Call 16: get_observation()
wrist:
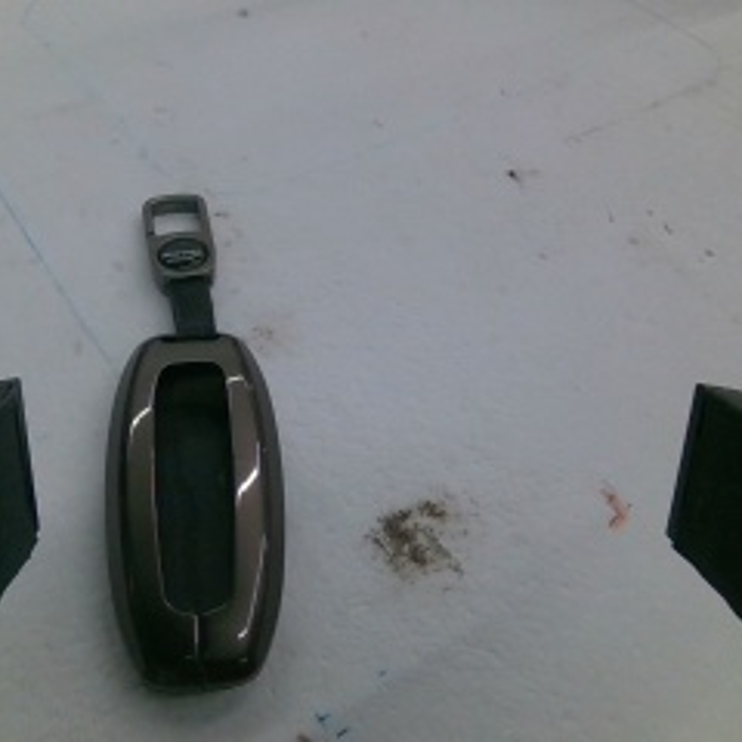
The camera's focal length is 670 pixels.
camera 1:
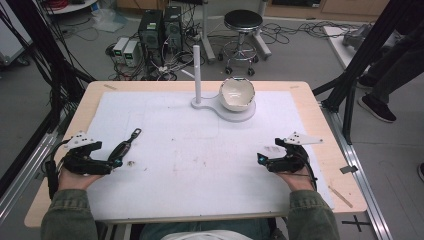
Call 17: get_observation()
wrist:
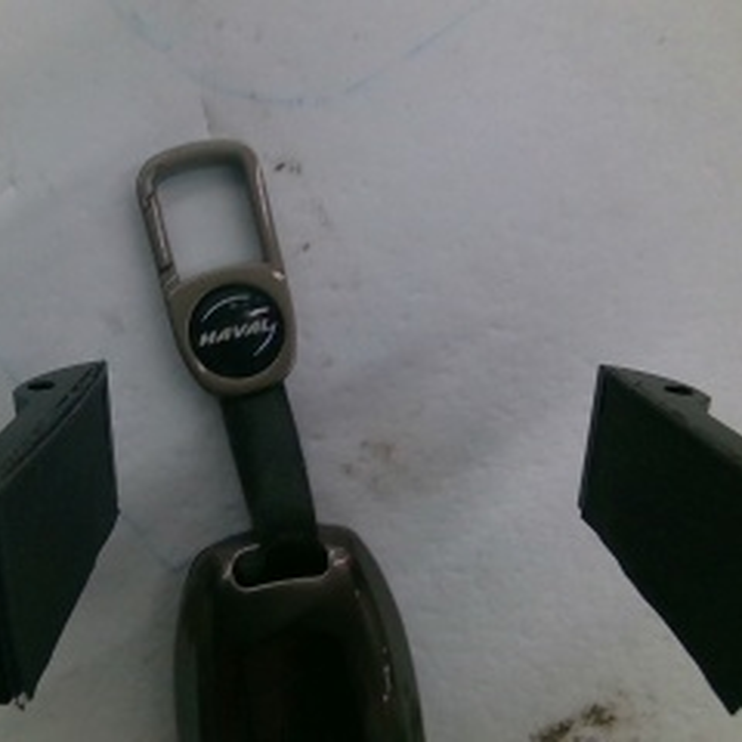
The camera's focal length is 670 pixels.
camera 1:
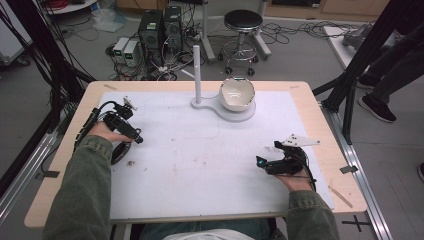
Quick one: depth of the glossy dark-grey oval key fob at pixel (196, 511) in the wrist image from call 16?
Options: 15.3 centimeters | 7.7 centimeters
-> 15.3 centimeters
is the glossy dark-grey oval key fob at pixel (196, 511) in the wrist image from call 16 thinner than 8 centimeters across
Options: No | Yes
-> Yes
